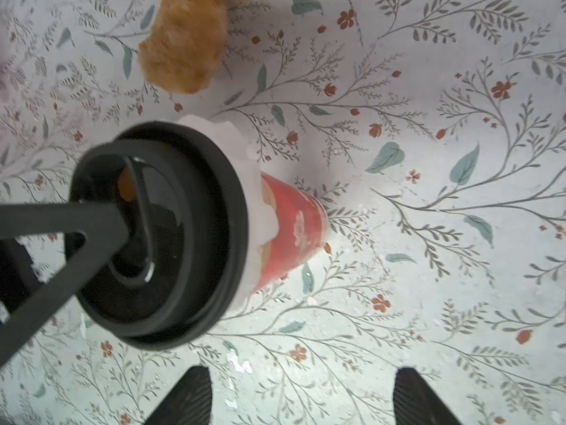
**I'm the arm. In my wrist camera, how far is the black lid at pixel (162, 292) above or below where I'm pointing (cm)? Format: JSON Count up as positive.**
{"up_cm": 0.6}

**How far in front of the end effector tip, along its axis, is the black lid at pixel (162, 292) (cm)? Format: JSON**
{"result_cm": 3.2}

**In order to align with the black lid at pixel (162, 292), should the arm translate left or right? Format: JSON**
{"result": "left"}

